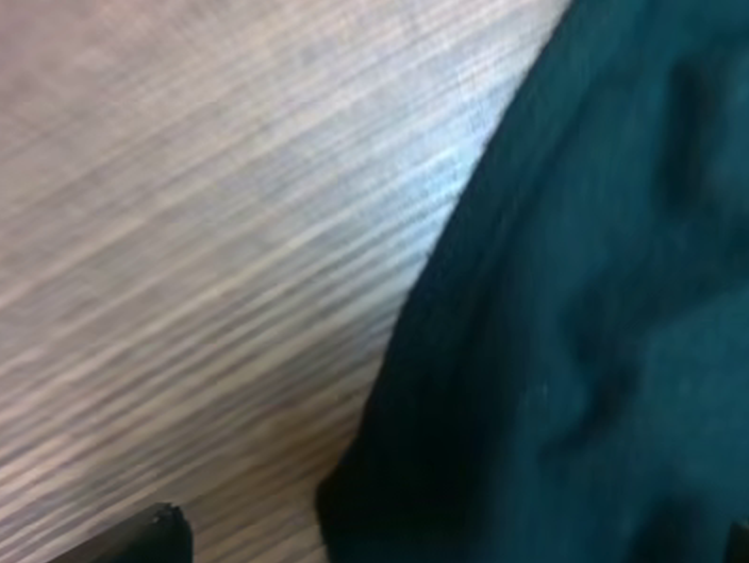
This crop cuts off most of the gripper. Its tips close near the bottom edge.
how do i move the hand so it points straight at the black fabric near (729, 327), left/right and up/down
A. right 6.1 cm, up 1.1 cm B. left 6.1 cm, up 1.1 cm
A. right 6.1 cm, up 1.1 cm
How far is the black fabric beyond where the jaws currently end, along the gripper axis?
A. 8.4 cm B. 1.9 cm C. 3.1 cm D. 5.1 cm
D. 5.1 cm
